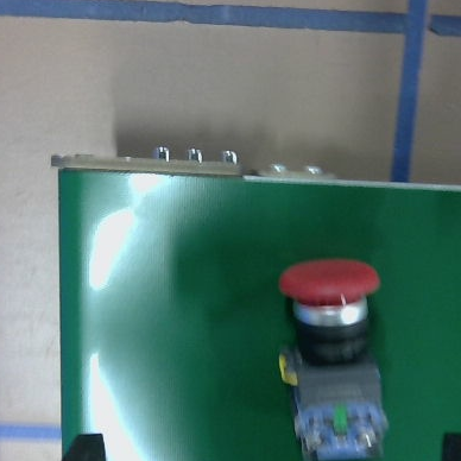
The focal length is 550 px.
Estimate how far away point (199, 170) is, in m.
0.231
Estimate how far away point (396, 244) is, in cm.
23.8
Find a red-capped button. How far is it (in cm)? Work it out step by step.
Location: (326, 280)
Opposite edges: (279, 282), (379, 282)
Apparent size = 379 - 279 = 100 px
Actual size: about 4.3 cm
Distance = focal length * actual size / apparent size = 550 * 4.3 / 100 = 23.6 cm
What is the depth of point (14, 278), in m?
0.312
